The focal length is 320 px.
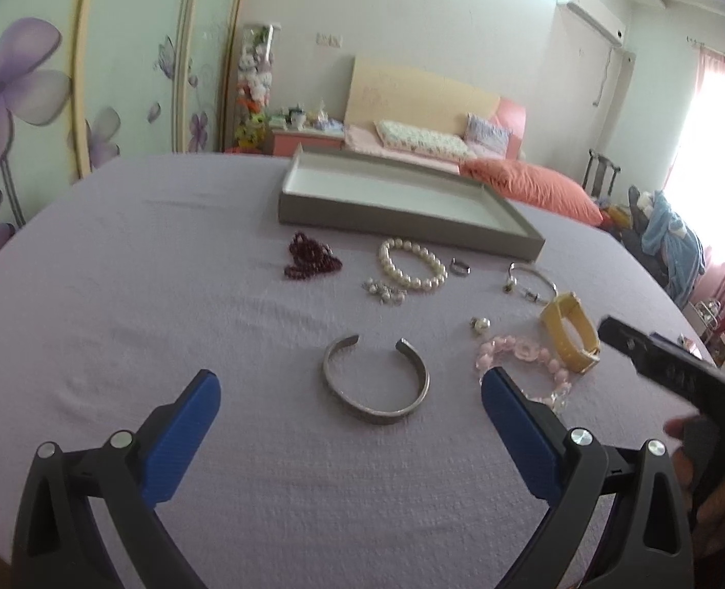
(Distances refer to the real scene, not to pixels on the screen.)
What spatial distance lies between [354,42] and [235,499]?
2.425 m

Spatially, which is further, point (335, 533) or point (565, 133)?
point (565, 133)

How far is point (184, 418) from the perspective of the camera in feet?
0.248

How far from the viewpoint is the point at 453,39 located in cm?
170.6

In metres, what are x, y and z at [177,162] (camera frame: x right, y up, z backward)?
(-0.294, 0.210, -0.407)

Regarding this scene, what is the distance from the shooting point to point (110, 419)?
0.124 metres

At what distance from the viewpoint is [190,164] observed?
406 millimetres

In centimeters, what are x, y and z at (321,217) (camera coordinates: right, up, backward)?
(-4.1, 7.8, -31.1)

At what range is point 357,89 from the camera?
73.39 inches

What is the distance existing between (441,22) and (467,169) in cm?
128.0

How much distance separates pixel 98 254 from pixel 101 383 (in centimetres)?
15.1

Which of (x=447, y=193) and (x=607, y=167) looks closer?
(x=447, y=193)

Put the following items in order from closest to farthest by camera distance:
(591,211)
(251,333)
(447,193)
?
(251,333) → (447,193) → (591,211)

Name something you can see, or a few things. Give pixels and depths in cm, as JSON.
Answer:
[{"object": "lavender counter", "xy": [98, 310], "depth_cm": 17.5}, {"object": "silver cuff", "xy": [377, 386], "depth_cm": 19.0}, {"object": "grey tray", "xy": [508, 246], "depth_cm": 35.1}]

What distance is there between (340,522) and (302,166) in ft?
1.497

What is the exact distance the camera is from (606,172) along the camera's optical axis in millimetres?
2081

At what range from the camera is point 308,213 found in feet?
1.009

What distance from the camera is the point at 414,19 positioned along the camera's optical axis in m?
1.591
